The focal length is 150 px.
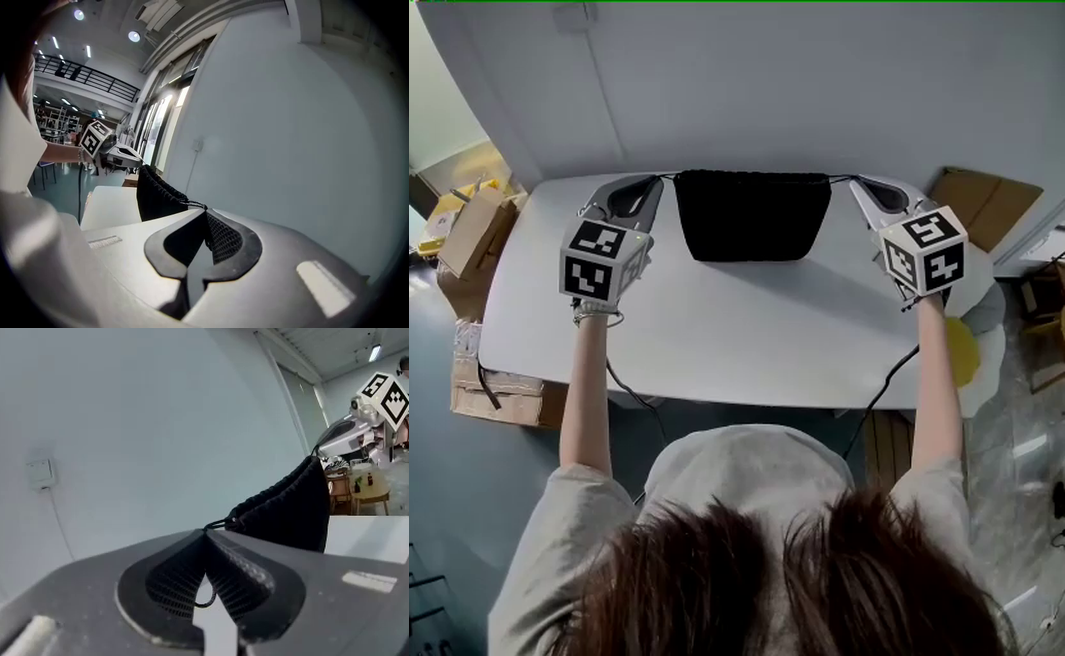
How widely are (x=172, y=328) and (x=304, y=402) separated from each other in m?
2.967

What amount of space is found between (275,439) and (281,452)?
4.35 inches

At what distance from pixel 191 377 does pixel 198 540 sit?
809 millimetres

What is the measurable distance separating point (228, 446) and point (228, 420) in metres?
0.156

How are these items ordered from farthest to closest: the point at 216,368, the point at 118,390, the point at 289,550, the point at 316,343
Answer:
the point at 316,343 → the point at 216,368 → the point at 118,390 → the point at 289,550

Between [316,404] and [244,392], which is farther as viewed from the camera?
[316,404]

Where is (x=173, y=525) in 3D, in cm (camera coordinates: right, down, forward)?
(-11.6, 13.0, 59.8)

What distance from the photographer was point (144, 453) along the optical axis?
530 millimetres

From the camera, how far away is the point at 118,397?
456 millimetres

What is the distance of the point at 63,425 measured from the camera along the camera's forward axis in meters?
0.360

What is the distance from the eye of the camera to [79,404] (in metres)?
0.380

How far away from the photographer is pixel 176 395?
0.597 meters

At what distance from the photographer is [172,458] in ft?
1.957

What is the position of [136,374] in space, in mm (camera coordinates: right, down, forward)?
(-287, -466, 483)

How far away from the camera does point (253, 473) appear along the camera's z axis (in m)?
0.903

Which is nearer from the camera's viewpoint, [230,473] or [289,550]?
[289,550]

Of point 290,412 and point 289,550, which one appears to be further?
point 290,412

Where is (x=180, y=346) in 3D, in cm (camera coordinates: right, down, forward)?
(-13.2, -78.1, 59.6)

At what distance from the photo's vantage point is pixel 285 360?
1847 mm

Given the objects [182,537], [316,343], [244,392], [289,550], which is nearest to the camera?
[289,550]

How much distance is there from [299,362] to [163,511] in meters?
3.532

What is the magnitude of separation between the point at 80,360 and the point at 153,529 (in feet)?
2.298

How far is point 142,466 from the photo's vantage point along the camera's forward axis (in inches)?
20.81
